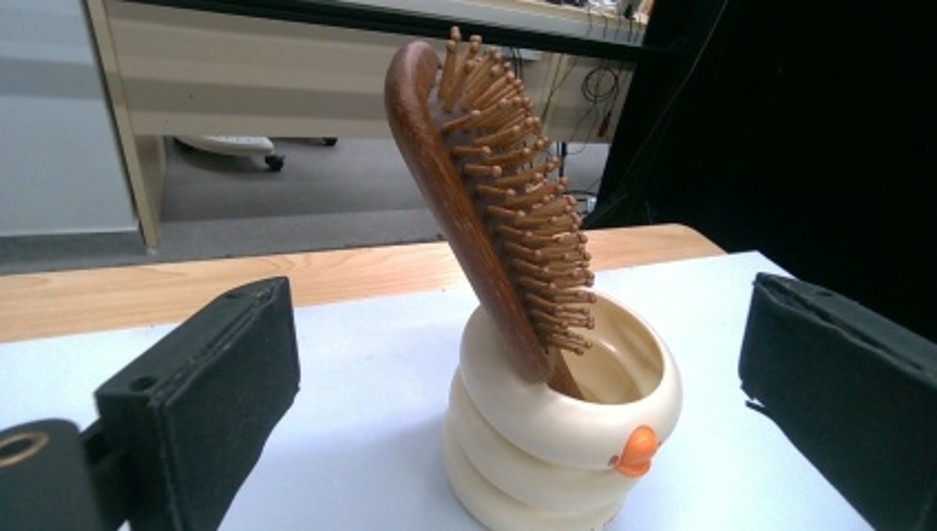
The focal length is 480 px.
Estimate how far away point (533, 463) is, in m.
0.200
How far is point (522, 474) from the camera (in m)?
0.204
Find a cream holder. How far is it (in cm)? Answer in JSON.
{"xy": [549, 454], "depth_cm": 19.0}
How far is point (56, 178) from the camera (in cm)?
111.0
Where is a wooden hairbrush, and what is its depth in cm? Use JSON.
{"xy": [462, 120], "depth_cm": 13.2}
